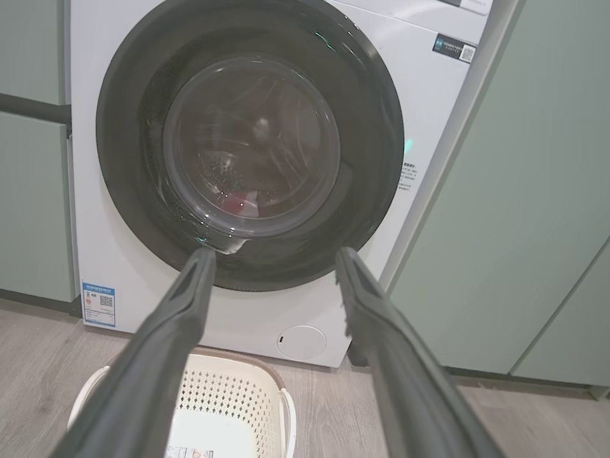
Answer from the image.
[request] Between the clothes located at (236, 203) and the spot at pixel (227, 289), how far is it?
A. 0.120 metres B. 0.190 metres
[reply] B. 0.190 metres
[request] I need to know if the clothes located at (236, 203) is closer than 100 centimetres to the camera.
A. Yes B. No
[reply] A. Yes
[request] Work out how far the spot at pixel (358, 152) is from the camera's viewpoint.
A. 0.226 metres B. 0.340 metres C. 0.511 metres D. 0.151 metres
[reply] C. 0.511 metres
